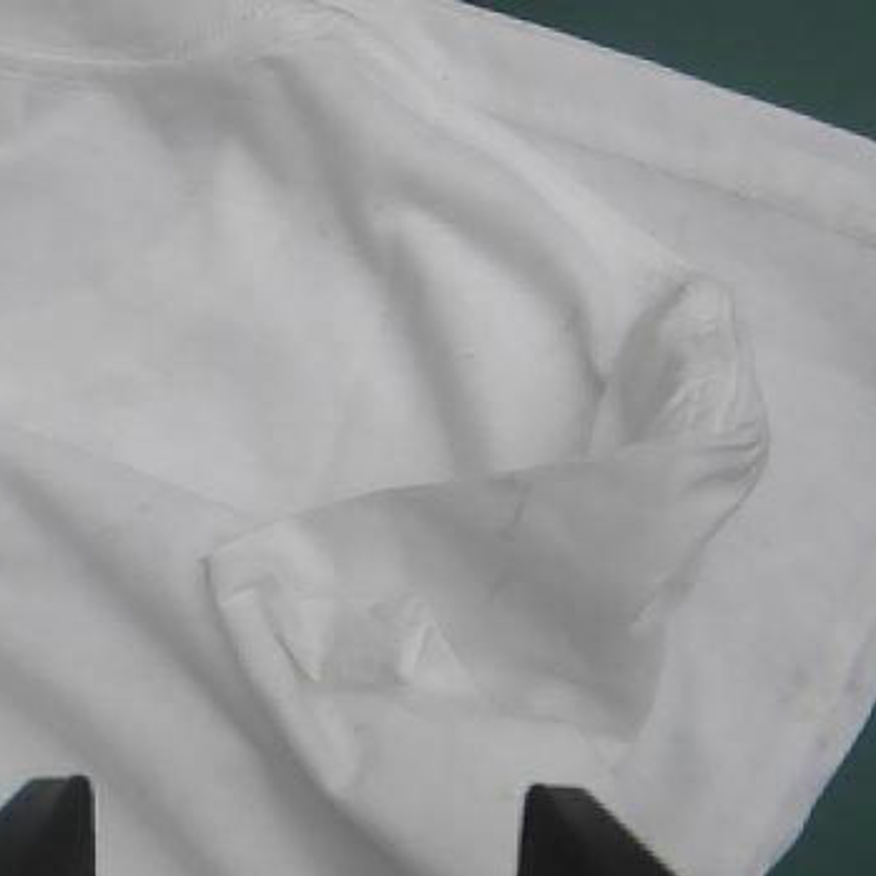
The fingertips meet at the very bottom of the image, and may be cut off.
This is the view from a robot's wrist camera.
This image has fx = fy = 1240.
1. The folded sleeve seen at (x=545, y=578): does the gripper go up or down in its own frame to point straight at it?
Down.
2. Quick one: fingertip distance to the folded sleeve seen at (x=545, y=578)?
7.2 in.
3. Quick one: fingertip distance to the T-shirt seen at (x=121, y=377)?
8.5 in.
